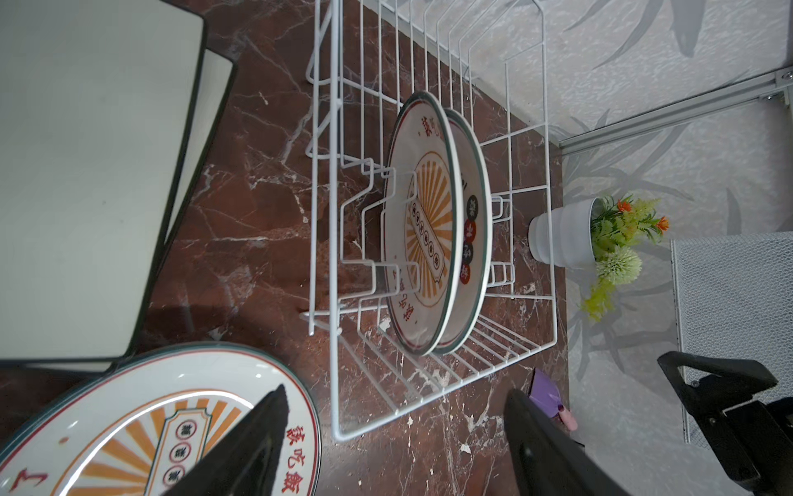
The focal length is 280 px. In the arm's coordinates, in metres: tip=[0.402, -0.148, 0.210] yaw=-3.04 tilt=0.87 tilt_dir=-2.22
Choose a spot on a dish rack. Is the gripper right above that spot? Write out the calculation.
Dish rack: at (384, 381)
Going straight down, the gripper lands at: (251, 332)
Gap right in the image ≈ 0.149 m
Gap up in the image ≈ -0.069 m
Image right, in the arm's axes = (cos(yaw), sin(yaw)) = (cos(-3.04), sin(-3.04)) = (-0.995, -0.101)
Image up, in the arm's axes = (-sin(yaw), cos(yaw)) = (0.101, -0.995)
Move = gap right × image right + gap up × image up = 0.149 × (-0.995, -0.101) + (-0.069) × (0.101, -0.995) = (-0.155, 0.054) m
Goal = tip + move = (0.402, -0.148) + (-0.155, 0.054) = (0.247, -0.094) m
Length of the move = √((-0.155)² + 0.054²) = 0.164 m
Lined up (within 0.02 m)? 0.164 ≥ 0.02, so no
